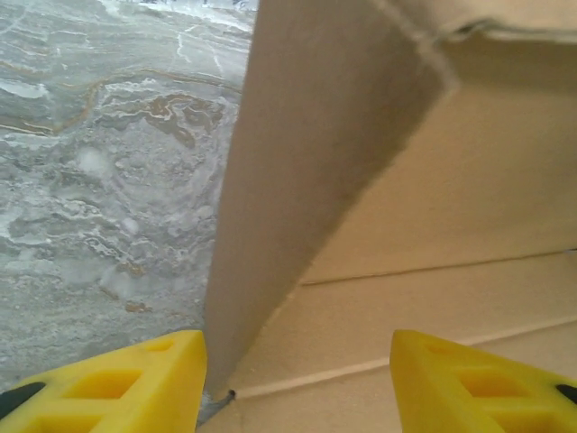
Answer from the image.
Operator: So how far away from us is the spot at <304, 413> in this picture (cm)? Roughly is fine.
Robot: 16 cm
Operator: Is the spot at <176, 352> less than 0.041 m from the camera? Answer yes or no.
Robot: no
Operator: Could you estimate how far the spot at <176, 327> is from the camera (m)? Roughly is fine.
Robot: 0.17 m
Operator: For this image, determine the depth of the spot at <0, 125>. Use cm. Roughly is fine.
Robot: 20 cm
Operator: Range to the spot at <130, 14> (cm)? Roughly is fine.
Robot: 28 cm
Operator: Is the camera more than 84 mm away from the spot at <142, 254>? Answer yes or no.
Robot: yes
